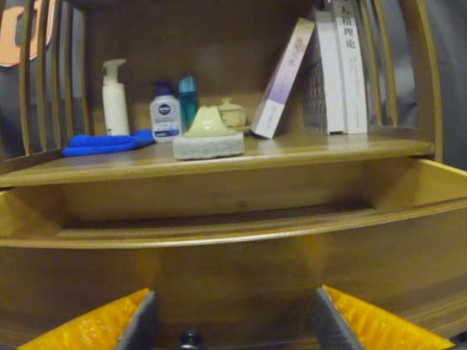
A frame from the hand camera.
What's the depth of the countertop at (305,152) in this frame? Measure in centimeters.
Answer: 31.9 centimeters
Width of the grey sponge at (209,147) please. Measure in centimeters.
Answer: 6.2 centimeters
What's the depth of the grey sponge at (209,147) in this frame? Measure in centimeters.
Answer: 31.1 centimeters
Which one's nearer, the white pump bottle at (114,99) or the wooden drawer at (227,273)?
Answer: the wooden drawer
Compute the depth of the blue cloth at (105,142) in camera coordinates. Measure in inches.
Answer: 19.9 inches
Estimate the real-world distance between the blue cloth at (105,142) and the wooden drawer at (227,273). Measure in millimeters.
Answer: 445 millimeters
